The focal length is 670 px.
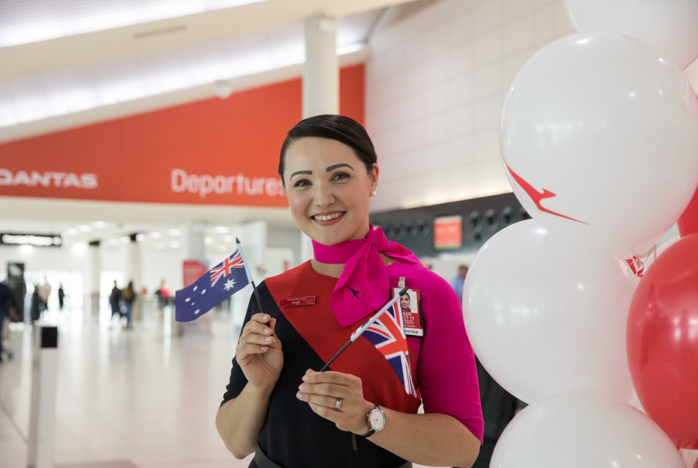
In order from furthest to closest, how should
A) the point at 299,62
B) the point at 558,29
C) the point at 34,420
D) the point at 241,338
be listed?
the point at 299,62 → the point at 558,29 → the point at 34,420 → the point at 241,338

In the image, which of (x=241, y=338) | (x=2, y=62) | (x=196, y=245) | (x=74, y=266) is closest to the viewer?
(x=241, y=338)

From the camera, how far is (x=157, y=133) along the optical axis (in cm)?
1238

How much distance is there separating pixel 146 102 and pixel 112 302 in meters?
9.31

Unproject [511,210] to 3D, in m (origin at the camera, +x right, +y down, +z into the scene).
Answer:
(2.35, -0.35, 9.70)

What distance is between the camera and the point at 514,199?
967 centimetres

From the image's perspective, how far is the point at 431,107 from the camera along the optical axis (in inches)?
483

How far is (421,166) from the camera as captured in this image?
12.5 meters

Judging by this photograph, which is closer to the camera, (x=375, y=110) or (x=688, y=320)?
(x=688, y=320)

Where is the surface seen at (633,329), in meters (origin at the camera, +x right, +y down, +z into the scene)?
(0.50, 0.17, 1.19)

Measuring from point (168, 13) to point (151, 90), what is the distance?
471 cm

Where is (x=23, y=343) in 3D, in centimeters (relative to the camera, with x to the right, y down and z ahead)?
(-717, 242, 1483)

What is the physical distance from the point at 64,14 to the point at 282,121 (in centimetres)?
629

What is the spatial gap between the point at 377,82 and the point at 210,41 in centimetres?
385

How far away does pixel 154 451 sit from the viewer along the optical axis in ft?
17.3

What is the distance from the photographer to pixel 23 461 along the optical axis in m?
4.88

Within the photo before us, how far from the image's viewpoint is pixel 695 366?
3.57 feet

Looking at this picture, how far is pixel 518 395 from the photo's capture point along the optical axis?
58.5 inches

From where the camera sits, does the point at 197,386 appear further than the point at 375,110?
No

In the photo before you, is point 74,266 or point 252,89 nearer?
point 252,89

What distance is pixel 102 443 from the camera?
217 inches

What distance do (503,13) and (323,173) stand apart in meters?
10.1

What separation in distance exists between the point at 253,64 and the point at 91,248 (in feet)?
61.7
